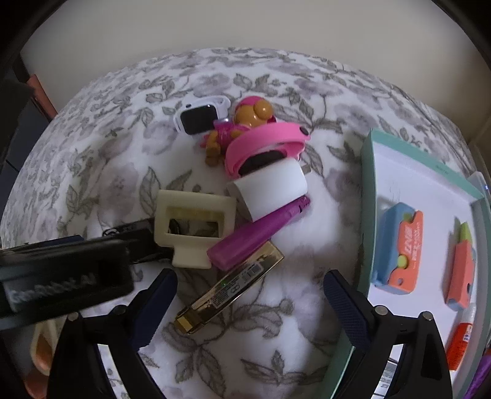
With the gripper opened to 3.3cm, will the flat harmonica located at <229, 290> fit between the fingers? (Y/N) Y
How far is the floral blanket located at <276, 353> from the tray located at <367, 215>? Looks like 11.6cm.
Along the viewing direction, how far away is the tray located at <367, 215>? Approximately 12.0cm.
